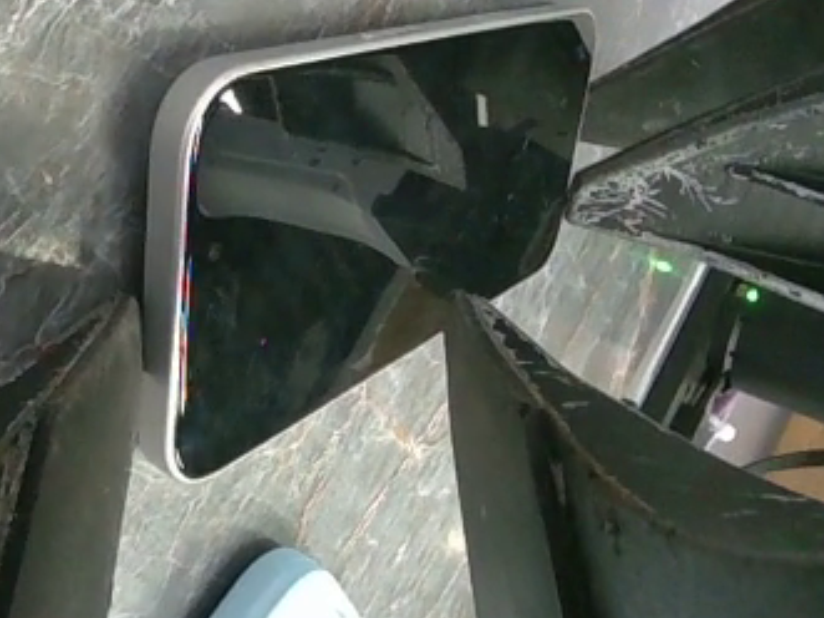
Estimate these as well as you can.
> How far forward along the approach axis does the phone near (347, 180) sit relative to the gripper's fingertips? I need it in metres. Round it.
0.03
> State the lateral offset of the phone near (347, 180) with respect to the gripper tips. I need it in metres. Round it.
right: 0.01
